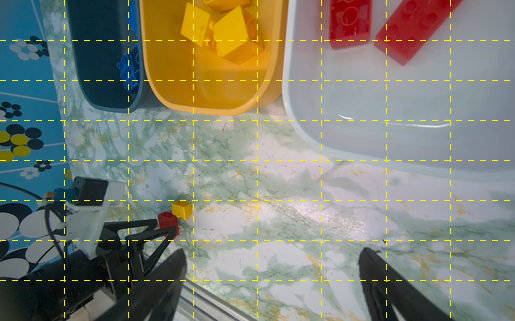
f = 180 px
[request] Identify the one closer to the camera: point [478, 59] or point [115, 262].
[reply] point [478, 59]
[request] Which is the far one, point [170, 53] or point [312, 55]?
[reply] point [170, 53]
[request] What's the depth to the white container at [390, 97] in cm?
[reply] roughly 16.1 centimeters
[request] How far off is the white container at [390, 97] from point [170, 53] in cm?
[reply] roughly 24.5 centimeters
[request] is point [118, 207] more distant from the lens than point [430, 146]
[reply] yep
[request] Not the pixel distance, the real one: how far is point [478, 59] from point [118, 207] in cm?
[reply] roughly 61.9 centimeters
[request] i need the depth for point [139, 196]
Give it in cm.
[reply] roughly 37.7 centimeters
